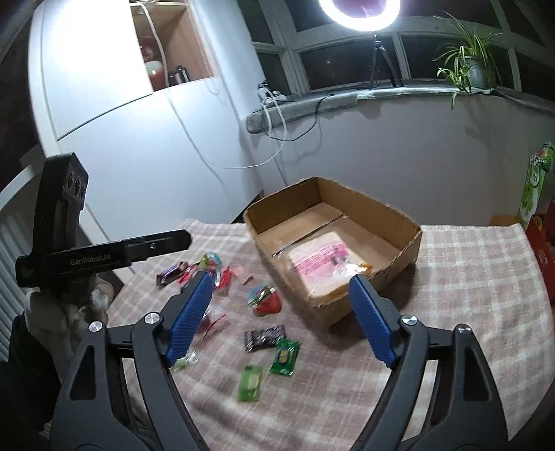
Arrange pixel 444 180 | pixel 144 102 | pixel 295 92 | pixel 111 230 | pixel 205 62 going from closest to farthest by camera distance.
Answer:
1. pixel 111 230
2. pixel 144 102
3. pixel 444 180
4. pixel 205 62
5. pixel 295 92

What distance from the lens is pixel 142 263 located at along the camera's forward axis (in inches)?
18.28

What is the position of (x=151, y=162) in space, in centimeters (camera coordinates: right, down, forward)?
(-34.2, -15.2, 48.5)

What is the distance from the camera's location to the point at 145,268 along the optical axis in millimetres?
441

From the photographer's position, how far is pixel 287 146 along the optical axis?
0.76 meters

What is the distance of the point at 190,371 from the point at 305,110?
0.73m

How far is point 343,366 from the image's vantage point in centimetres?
17.7

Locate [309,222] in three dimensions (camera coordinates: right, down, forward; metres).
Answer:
(0.057, 0.007, 0.394)

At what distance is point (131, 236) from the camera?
447 millimetres

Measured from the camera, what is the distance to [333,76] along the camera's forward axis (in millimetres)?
1145

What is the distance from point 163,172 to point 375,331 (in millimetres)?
602

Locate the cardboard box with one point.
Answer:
(398,249)

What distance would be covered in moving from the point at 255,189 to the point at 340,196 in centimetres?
56.0

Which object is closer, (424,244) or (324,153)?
(424,244)

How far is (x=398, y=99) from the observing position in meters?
0.48

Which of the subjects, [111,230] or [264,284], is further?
[111,230]

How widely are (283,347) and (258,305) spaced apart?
69 millimetres

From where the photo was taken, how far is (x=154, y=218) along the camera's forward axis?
507 millimetres
